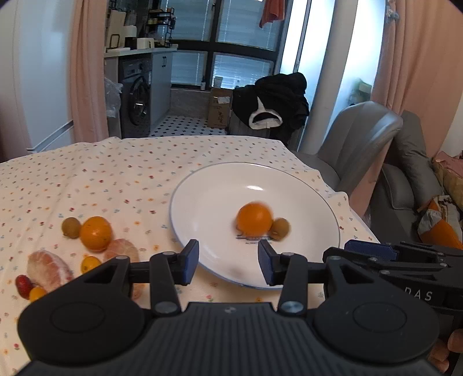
How wide should I open the fingers to get around the brown kiwi located at (280, 228)?
(A) 7.8 cm
(B) 14.1 cm
(C) 2.4 cm
(D) 4.3 cm
C
Compute the norm of the vector from the brown kiwi located at (280, 228) to the white plate located at (202, 179).
(A) 8.5 cm
(B) 12.3 cm
(C) 4.1 cm
(D) 5.9 cm
B
